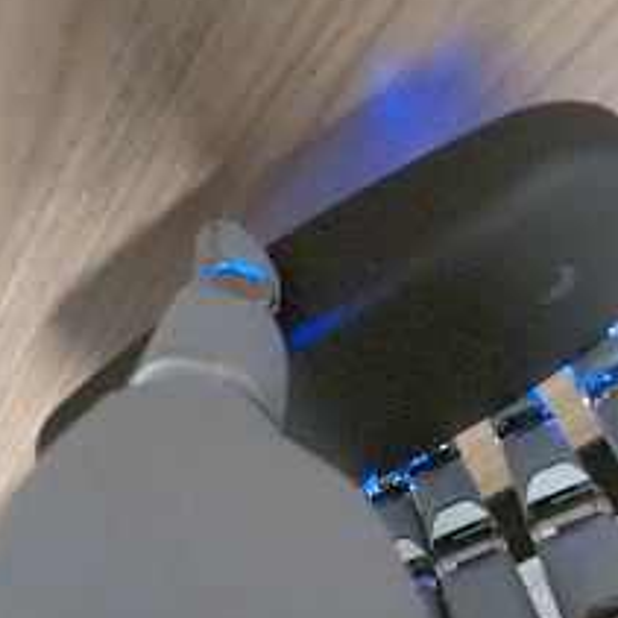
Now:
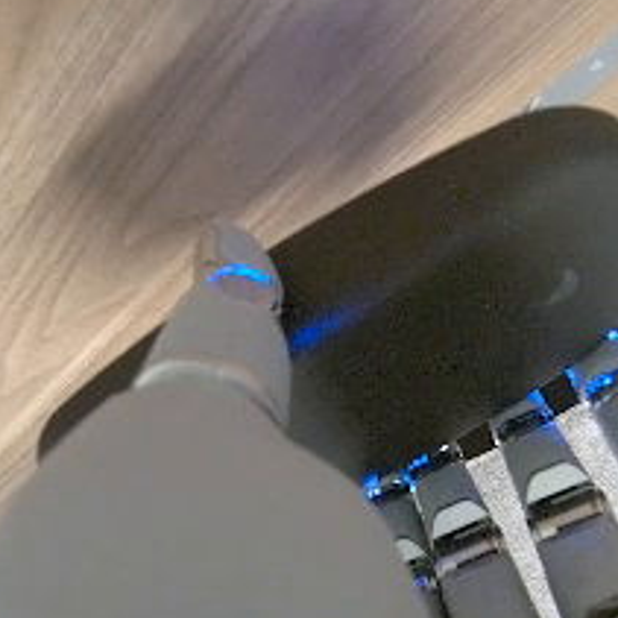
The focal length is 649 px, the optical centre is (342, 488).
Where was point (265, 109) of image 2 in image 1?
[372, 126]
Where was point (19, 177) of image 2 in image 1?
[68, 236]
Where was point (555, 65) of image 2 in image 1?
out of view
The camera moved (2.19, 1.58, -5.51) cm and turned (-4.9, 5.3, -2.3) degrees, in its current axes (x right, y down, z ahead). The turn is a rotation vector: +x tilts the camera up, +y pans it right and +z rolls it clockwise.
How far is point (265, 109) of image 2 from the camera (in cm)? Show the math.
Match in image 1: (372, 126)
Lens distortion: small, but non-square pixels can throw off triangulation
Depth ≈ 21.2 cm
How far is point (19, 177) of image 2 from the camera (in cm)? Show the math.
Match in image 1: (68, 236)
Lens distortion: small, but non-square pixels can throw off triangulation
Depth ≈ 20.9 cm
